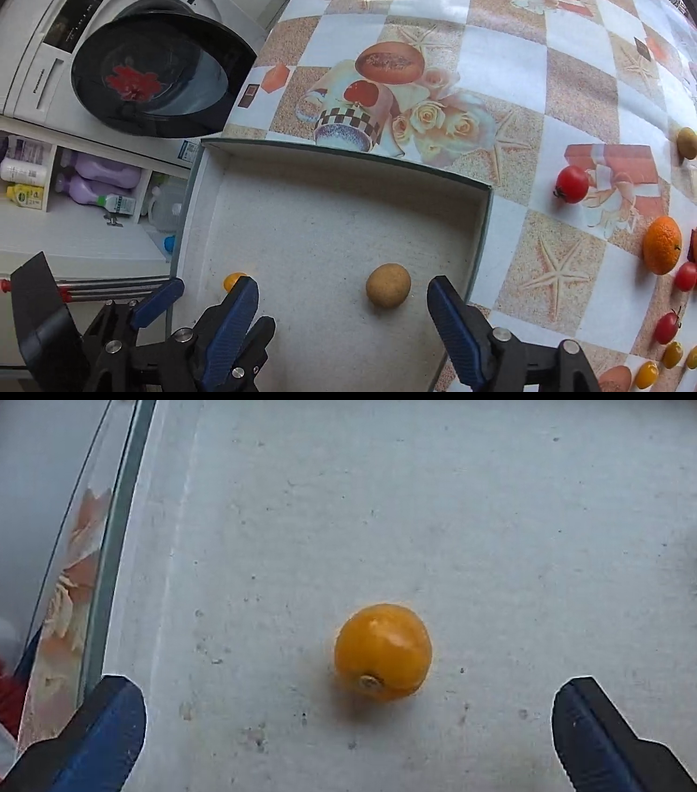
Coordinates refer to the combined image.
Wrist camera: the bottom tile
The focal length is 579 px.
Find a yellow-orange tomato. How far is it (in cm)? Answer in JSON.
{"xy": [382, 650], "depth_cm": 11.5}
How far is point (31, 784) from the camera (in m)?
0.071
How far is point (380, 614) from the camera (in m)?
0.118
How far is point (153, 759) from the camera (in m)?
0.125
